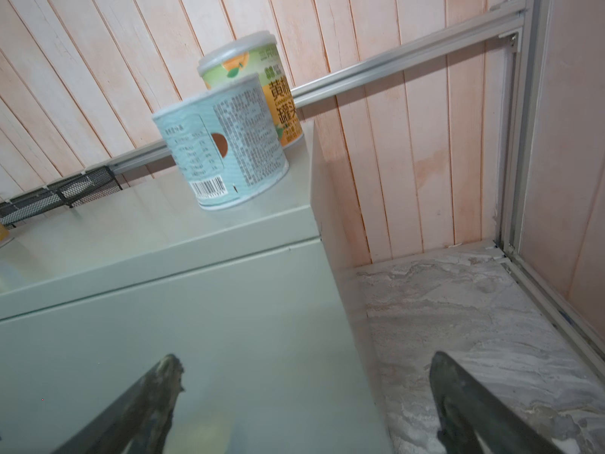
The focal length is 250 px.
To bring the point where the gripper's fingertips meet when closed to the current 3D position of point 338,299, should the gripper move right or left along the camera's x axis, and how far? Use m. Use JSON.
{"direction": "right", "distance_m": 0.025}

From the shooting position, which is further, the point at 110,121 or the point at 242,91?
the point at 110,121

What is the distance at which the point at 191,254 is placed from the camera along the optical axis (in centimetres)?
15.6

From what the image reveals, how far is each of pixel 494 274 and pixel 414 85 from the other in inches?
13.82

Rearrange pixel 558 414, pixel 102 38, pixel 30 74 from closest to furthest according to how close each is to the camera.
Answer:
pixel 558 414, pixel 102 38, pixel 30 74

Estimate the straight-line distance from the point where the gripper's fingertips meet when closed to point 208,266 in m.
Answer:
0.094

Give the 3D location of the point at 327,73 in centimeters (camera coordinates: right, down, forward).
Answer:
(4.3, -25.1, 43.8)

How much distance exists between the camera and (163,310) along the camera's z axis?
0.185m

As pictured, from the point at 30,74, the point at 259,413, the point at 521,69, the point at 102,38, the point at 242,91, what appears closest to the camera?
the point at 242,91

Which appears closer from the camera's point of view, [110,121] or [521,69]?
[521,69]

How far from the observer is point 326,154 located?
50.7cm

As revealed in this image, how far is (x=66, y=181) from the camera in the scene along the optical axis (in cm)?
53.0

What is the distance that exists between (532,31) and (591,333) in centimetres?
42.8

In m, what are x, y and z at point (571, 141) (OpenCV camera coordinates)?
(0.386, -0.115, 0.361)

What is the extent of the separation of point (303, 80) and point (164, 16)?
24.9cm

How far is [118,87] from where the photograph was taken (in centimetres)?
48.0

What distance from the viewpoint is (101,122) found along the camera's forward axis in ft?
1.687

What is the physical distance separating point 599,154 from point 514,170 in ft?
0.436

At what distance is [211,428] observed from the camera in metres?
0.281

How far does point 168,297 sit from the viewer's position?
17.8cm

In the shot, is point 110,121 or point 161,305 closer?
point 161,305

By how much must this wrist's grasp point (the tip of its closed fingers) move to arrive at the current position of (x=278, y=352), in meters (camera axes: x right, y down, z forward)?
(-0.018, 0.044, 0.107)

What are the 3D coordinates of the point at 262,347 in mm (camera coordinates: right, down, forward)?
(-31, 88, 200)

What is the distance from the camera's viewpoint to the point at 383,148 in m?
0.490

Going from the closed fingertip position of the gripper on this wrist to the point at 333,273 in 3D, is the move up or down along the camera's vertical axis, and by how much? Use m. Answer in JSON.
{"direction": "up", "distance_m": 0.021}

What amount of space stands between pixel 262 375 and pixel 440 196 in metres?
0.479

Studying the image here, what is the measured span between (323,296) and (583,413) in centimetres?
36.8
